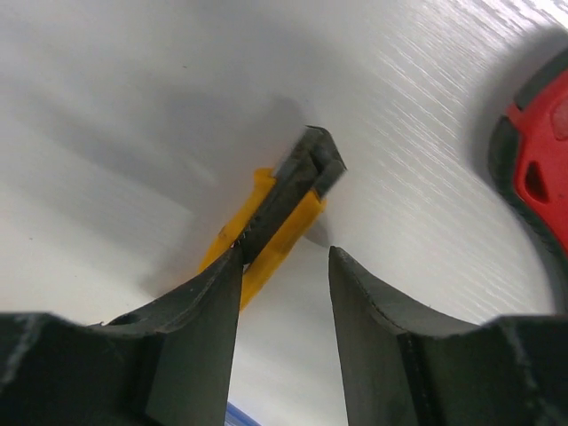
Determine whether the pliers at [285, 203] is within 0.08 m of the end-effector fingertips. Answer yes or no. yes
